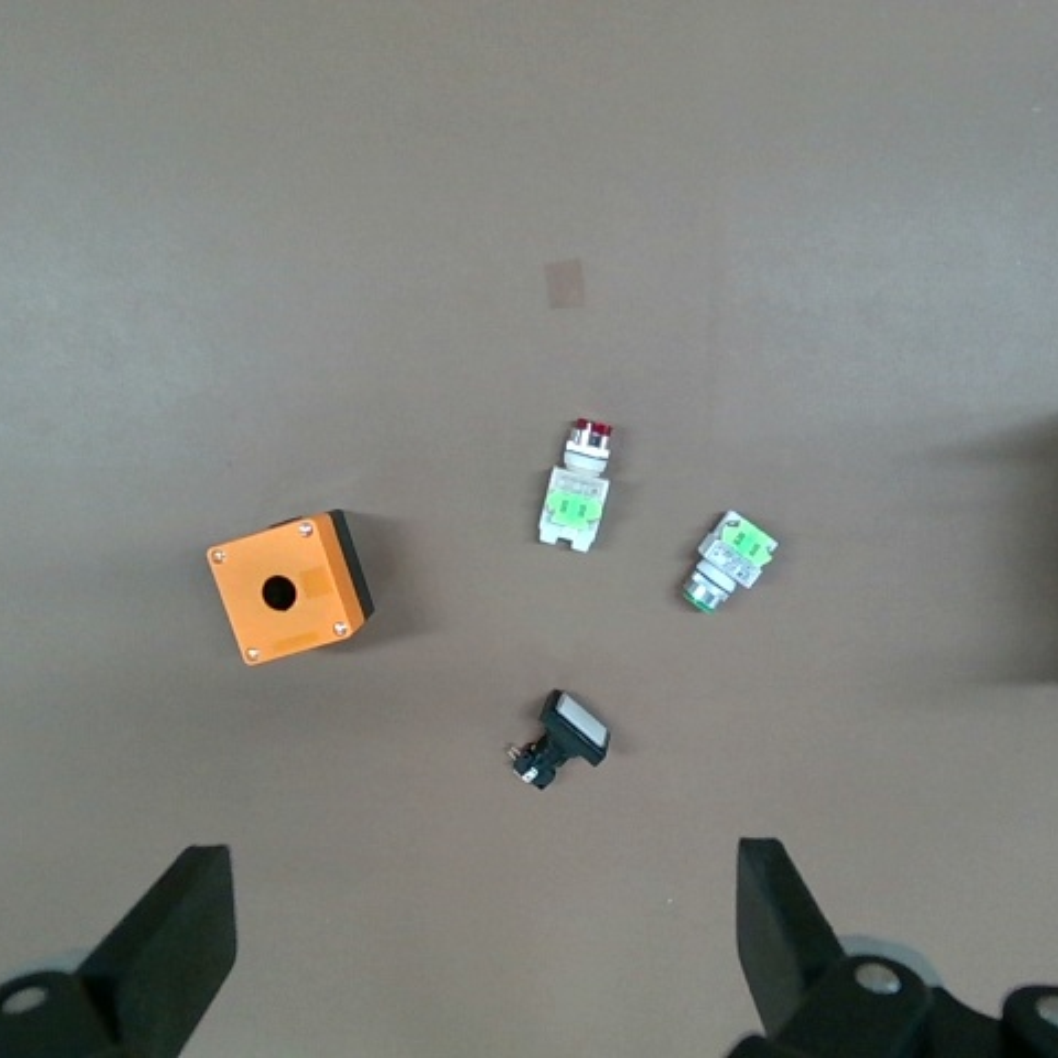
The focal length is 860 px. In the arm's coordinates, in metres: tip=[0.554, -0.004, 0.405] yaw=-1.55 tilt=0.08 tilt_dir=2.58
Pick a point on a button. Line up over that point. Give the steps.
Button: pixel (576, 488)
Where the gripper would land: (554, 542)
Offset right in the picture ≈ 0.014 m
Offset up in the picture ≈ 0.036 m
Picture right, in the arm's axes = (cos(yaw), sin(yaw)) = (cos(-1.55), sin(-1.55)) = (0.021, -1.000)
Picture up, in the arm's axes = (-sin(yaw), cos(yaw)) = (1.000, 0.021)
Move = offset right · picture right + offset up · picture up = 0.014 · (0.021, -1.000) + 0.036 · (1.000, 0.021) = (0.036, -0.013) m
New position = tip + move = (0.554, -0.004) + (0.036, -0.013) = (0.590, -0.017) m
Length of the move = √(0.036² + (-0.013)²) = 0.038 m
Already lined up (within 0.02 m)? 0.038 ≥ 0.02, so no
